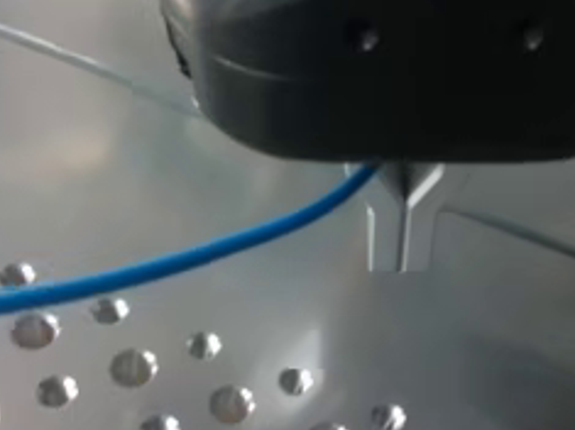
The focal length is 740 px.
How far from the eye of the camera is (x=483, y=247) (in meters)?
0.188

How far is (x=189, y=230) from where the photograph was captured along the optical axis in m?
0.172

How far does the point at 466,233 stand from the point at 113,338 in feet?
0.303

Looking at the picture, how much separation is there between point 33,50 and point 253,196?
0.074 m

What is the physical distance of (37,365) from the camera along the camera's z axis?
142mm

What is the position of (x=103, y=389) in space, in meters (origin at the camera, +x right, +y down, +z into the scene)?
(-0.034, 0.032, 0.141)

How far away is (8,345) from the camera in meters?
0.144

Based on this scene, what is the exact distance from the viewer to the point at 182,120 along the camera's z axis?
0.648 ft

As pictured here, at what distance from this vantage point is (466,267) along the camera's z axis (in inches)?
7.17

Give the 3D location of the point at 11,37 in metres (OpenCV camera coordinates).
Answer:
(-0.074, -0.047, 0.206)

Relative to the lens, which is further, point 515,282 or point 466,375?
point 515,282

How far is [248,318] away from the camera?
159mm

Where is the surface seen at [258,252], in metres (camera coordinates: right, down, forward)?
(-0.007, 0.009, 0.172)

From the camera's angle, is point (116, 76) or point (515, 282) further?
point (116, 76)

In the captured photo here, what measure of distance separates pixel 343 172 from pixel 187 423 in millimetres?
83

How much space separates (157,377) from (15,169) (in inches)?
2.45

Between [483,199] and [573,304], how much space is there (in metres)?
0.038

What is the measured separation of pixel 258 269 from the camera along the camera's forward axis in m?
0.169

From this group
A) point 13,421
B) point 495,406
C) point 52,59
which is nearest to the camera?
point 13,421

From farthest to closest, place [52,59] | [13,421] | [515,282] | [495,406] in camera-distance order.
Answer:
[52,59], [515,282], [495,406], [13,421]

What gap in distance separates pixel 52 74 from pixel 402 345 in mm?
114

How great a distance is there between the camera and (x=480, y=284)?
179 millimetres

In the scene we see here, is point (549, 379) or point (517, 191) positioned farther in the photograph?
point (517, 191)
